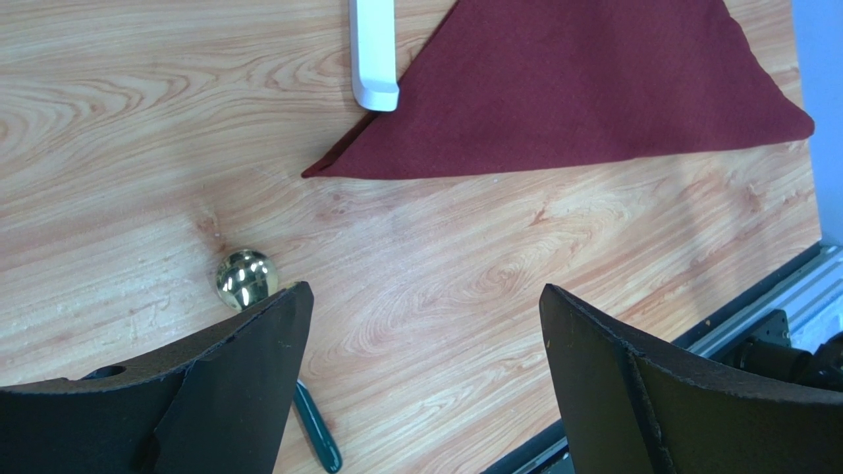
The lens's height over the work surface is 12.9 inches.
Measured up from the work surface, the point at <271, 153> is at 0.0 inches.
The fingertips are 7.6 inches off the work surface.
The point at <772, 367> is 1.9 inches above the work surface.
